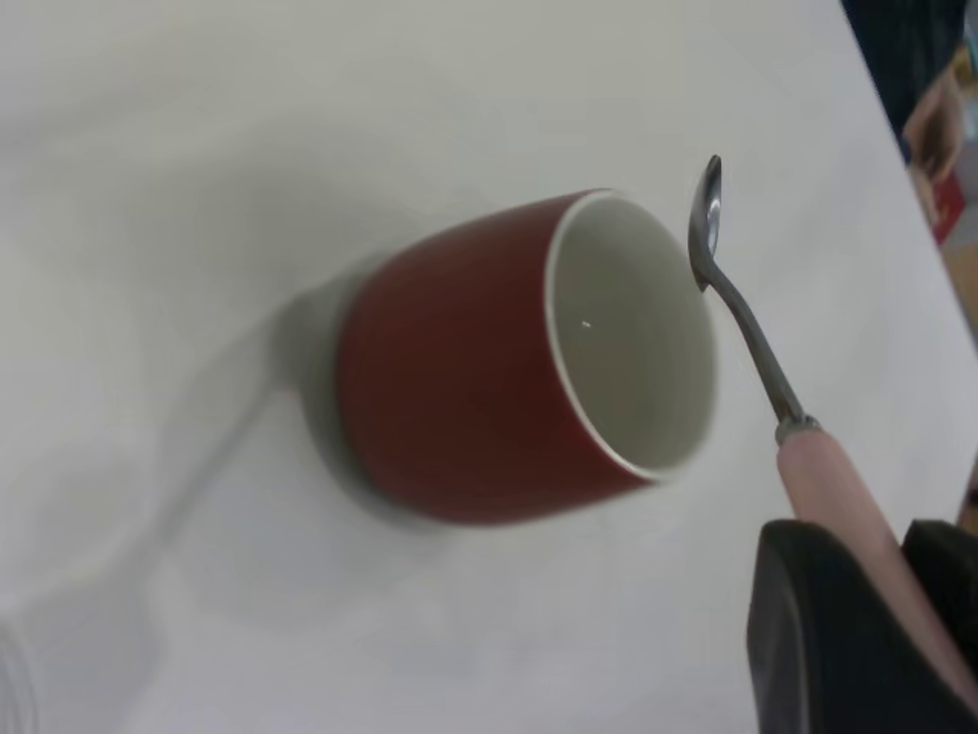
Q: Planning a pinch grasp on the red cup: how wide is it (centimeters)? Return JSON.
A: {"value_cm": 11.2}
